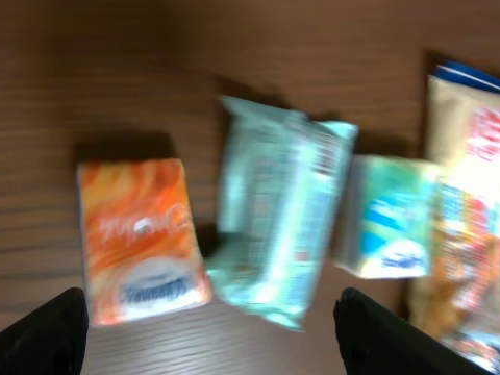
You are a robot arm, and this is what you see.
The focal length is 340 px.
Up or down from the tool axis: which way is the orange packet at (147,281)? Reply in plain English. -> The gripper should go down.
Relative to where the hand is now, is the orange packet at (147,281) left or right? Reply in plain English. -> That's left.
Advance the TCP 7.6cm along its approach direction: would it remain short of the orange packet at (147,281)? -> No
